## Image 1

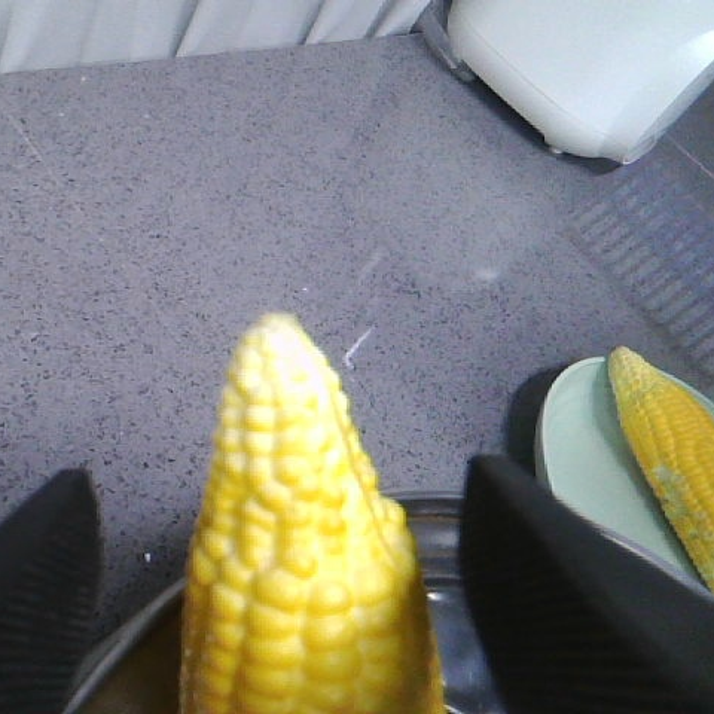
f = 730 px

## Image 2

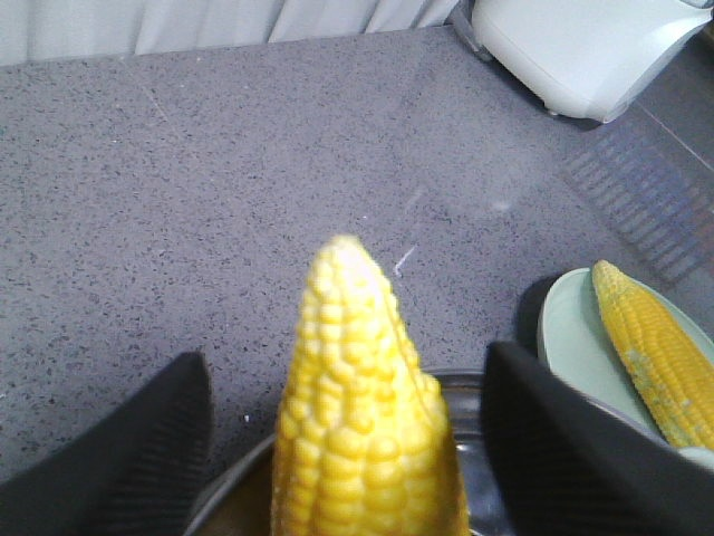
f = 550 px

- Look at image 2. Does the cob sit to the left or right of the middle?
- Right
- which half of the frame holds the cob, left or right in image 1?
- Right
